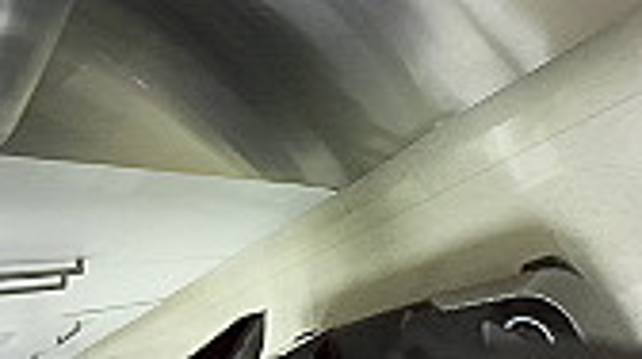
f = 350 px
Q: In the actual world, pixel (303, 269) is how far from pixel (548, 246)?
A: Around 621 mm.
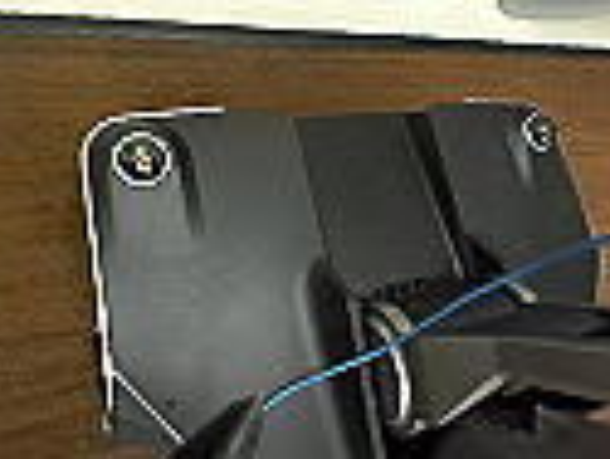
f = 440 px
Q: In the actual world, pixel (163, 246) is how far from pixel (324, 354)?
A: Around 190 mm.
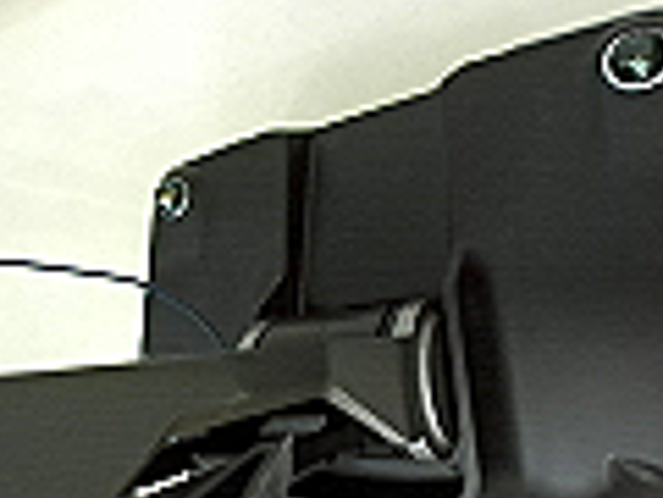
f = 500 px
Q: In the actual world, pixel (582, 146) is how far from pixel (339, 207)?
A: Around 262 mm.
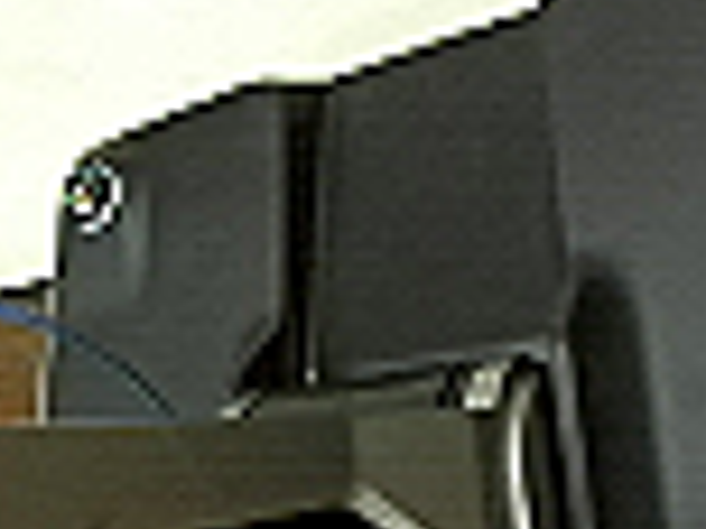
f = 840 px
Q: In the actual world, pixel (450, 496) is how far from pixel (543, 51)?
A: Around 267 mm.
